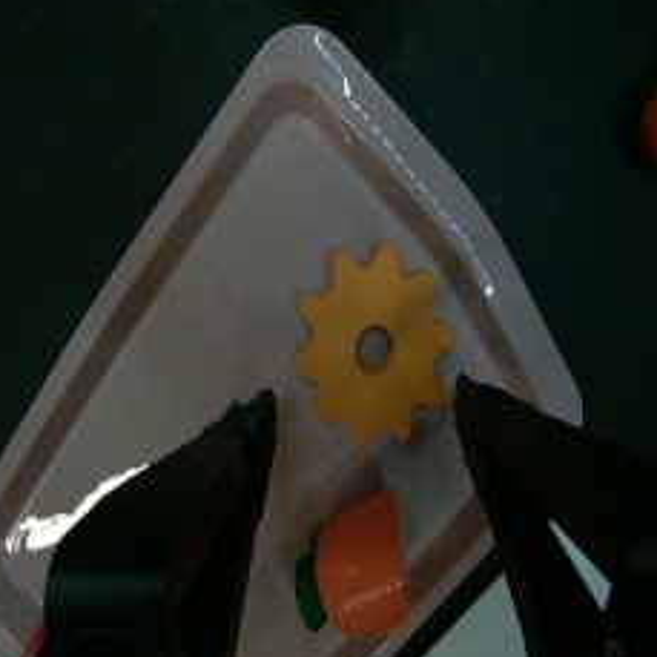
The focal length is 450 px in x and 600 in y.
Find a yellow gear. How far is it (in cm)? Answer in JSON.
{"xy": [380, 388], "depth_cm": 15.8}
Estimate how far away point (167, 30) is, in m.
0.139
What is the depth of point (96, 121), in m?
0.144
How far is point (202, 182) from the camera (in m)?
0.139
